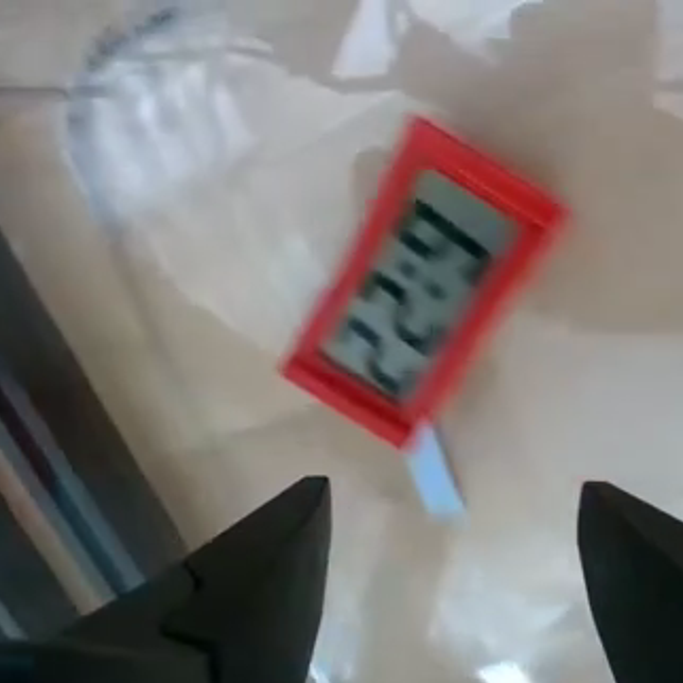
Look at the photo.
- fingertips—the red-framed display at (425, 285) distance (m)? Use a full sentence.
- The straight-line distance between the gripper tips and the red-framed display at (425, 285) is 0.051 m.
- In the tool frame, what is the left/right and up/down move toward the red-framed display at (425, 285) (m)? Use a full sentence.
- The in-plane displacement from the gripper axis to the red-framed display at (425, 285) amounts to 0.003 m to the left and 0.027 m up.
